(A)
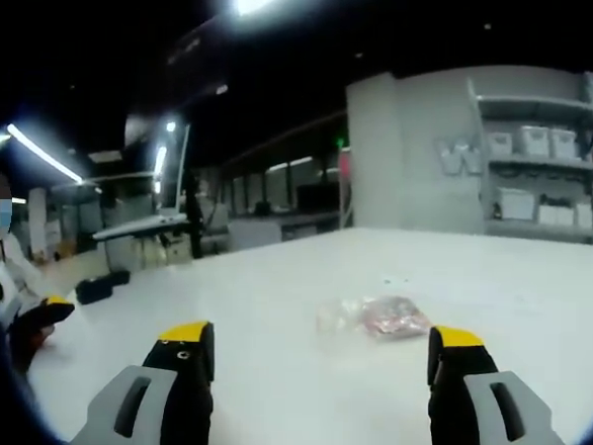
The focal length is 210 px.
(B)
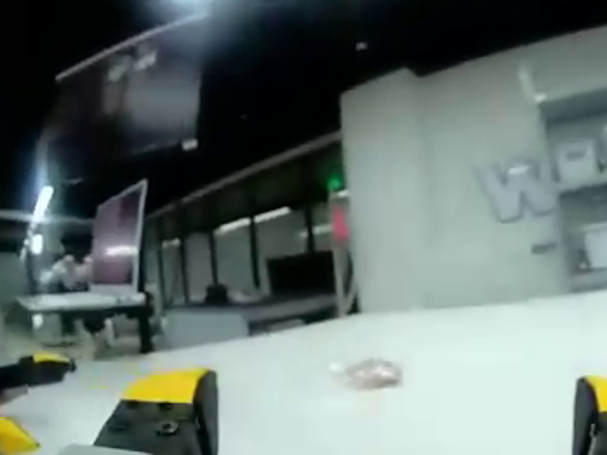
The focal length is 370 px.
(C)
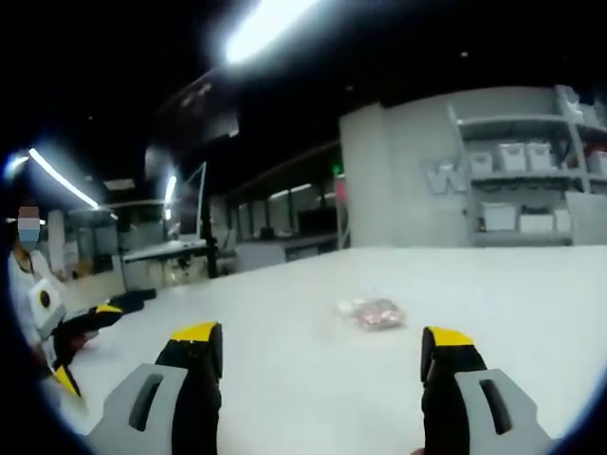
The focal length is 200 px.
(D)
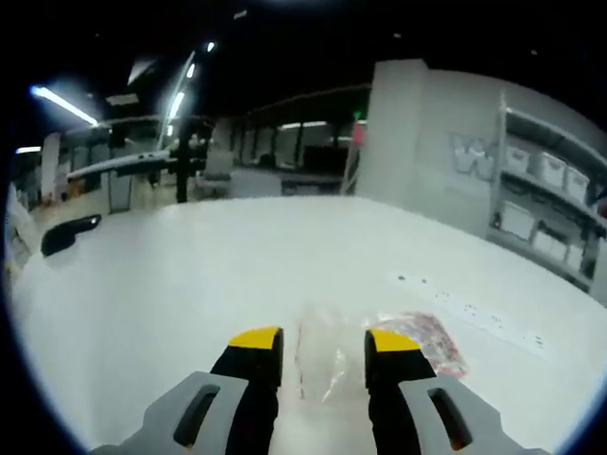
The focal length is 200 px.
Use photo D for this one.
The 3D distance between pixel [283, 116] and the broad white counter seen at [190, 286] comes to 14.1 feet.
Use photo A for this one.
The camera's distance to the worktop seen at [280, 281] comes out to 1.3 feet.
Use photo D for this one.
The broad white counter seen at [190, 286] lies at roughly 0.6 feet from the camera.
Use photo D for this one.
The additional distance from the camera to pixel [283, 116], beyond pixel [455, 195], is 8.2 feet.
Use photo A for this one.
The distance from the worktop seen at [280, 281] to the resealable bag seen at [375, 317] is 0.7 feet.
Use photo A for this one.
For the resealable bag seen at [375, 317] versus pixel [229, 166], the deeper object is pixel [229, 166].
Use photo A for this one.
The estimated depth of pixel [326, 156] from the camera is 11.6 feet.
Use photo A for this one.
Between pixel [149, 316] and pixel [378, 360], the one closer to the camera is pixel [378, 360].
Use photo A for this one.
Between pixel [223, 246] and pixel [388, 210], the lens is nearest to pixel [388, 210].
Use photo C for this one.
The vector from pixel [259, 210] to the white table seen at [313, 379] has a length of 15.7 feet.
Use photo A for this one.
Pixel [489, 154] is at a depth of 4.7 feet.
